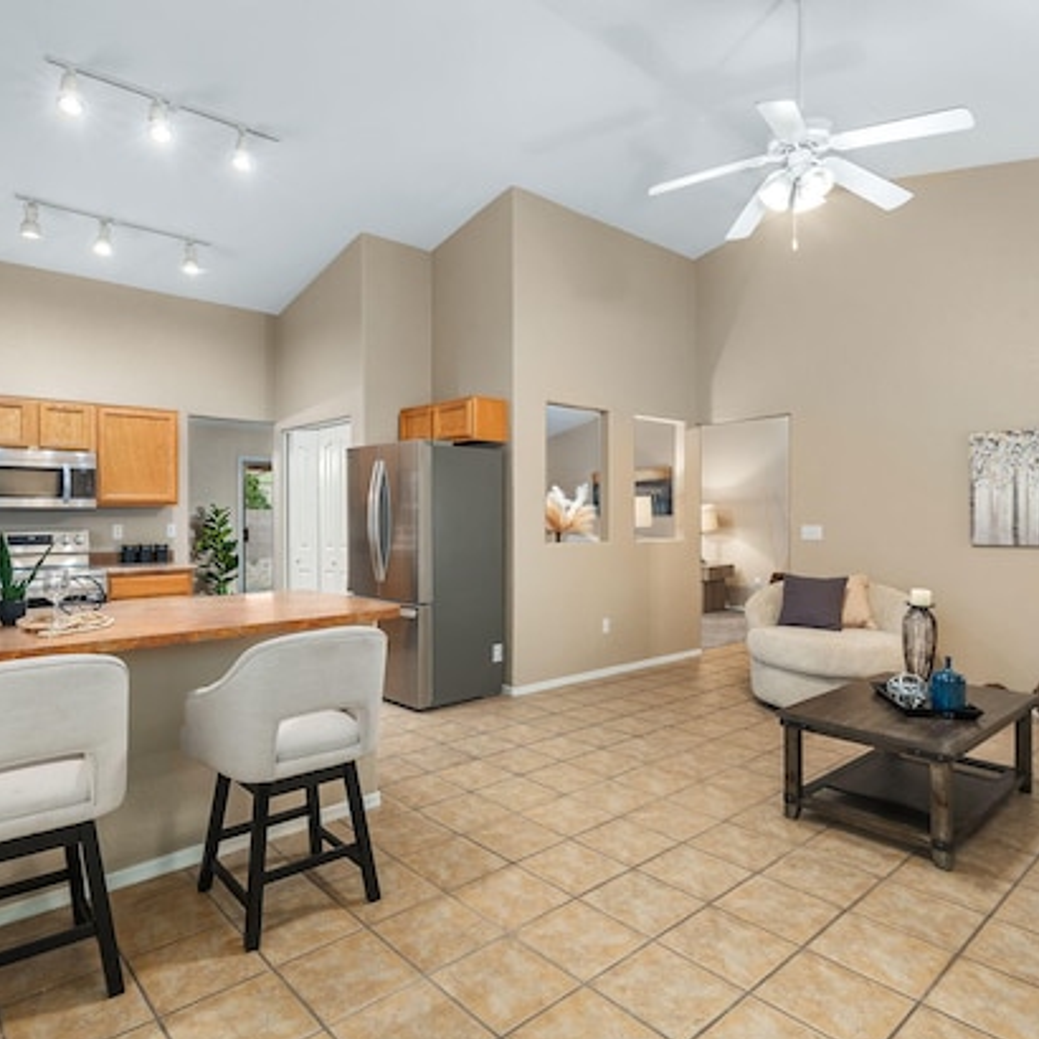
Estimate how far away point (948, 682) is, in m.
3.049
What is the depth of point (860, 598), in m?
5.055
